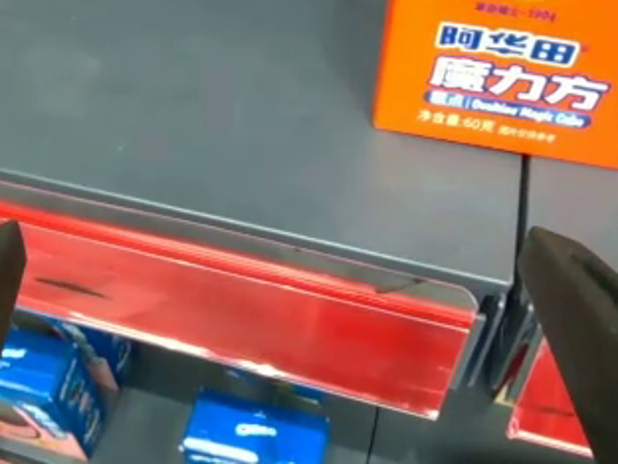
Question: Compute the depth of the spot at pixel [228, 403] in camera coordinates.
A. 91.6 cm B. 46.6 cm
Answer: B.

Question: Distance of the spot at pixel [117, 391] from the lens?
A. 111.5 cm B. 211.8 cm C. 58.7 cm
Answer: C.

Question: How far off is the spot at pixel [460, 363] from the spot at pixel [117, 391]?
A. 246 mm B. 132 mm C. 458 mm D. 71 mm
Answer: C.

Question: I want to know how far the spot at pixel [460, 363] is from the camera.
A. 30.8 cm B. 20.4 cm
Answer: B.

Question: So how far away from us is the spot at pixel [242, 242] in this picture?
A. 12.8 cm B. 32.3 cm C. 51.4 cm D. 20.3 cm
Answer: D.

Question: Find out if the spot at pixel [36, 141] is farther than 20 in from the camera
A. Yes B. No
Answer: B.

